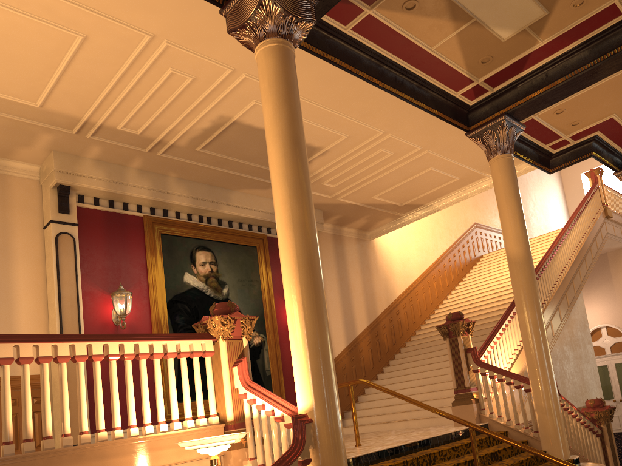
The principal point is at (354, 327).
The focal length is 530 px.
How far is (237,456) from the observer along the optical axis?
4955 millimetres

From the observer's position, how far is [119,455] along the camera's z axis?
430 centimetres

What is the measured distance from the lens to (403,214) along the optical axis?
12395 mm

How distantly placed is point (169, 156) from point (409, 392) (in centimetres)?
633

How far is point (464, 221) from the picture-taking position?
17.1m

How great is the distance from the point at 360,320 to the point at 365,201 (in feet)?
9.31

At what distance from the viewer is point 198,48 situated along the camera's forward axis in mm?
5994

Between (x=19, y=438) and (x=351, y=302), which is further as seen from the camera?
(x=351, y=302)

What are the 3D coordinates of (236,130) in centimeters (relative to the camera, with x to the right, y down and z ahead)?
(-175, -290, 777)

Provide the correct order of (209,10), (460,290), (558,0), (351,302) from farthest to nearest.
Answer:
(460,290)
(351,302)
(558,0)
(209,10)

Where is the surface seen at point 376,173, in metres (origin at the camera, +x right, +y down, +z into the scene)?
(0.40, -2.88, 9.89)

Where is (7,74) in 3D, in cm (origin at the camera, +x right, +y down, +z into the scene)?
(-393, -284, 595)

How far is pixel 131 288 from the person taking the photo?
841 centimetres

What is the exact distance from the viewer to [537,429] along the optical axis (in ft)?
24.7

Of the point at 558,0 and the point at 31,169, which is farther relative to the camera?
the point at 31,169

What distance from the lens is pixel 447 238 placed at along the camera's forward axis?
1610 centimetres

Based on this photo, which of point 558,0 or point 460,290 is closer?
point 558,0

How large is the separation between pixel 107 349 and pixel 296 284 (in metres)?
1.67

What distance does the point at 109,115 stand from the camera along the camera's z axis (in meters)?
6.97

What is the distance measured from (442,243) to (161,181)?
9220 millimetres

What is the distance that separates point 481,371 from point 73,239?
6447mm

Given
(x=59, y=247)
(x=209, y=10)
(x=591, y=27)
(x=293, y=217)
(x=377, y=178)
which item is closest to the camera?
(x=293, y=217)

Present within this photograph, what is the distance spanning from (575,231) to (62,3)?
11657 millimetres
